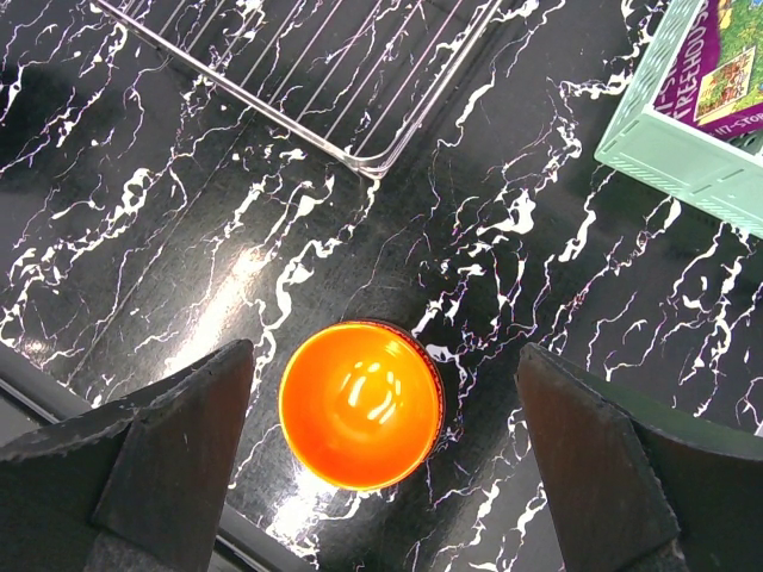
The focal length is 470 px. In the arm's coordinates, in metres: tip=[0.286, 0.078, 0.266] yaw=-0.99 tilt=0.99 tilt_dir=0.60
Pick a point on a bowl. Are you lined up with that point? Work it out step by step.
Bowl: pixel (361, 387)
Spot straight below the gripper: (394, 349)
Error right in the image ≈ -0.025 m
Error up in the image ≈ -0.028 m
Image right, in the arm's axes = (cos(yaw), sin(yaw)) = (cos(-0.99), sin(-0.99)) = (0.549, -0.836)
Image up, in the arm's axes = (-sin(yaw), cos(yaw)) = (0.836, 0.549)
Move = error right · image right + error up · image up = -0.025 · (0.549, -0.836) + (-0.028) · (0.836, 0.549) = (-0.037, 0.006) m
Goal = tip + move = (0.286, 0.078) + (-0.037, 0.006) = (0.249, 0.084) m
Length of the move = √((-0.037)² + 0.006²) = 0.037 m
Lined up (within 0.02 m)? 0.037 ≥ 0.02, so no
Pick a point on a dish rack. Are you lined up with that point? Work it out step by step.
Dish rack: pixel (351, 74)
Spot straight below the gripper: (394, 349)
Error right in the image ≈ -0.039 m
Error up in the image ≈ 0.249 m
Image right, in the arm's axes = (cos(yaw), sin(yaw)) = (cos(-0.99), sin(-0.99)) = (0.549, -0.836)
Image up, in the arm's axes = (-sin(yaw), cos(yaw)) = (0.836, 0.549)
Move = error right · image right + error up · image up = -0.039 · (0.549, -0.836) + 0.249 · (0.836, 0.549) = (0.187, 0.169) m
Goal = tip + move = (0.286, 0.078) + (0.187, 0.169) = (0.473, 0.247) m
Length of the move = √(0.187² + 0.169²) = 0.252 m
Lined up (within 0.02 m)? 0.252 ≥ 0.02, so no
